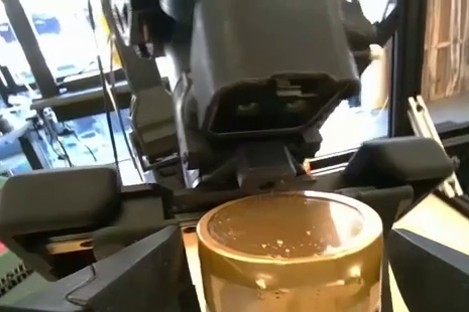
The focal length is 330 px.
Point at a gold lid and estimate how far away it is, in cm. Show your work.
Position in the image: (287, 237)
Endpoints: (202, 275), (380, 264)
Size in the image = sqrt((380 - 202)**2 + (275 - 264)**2) = 178 px
Real size ~ 4.8 cm
Distance from the camera = focal length * real size / size in the image = 330 * 4.8 / 178 = 8.9 cm
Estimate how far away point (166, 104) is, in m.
0.426
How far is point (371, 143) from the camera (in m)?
0.151
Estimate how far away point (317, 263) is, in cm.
7.6
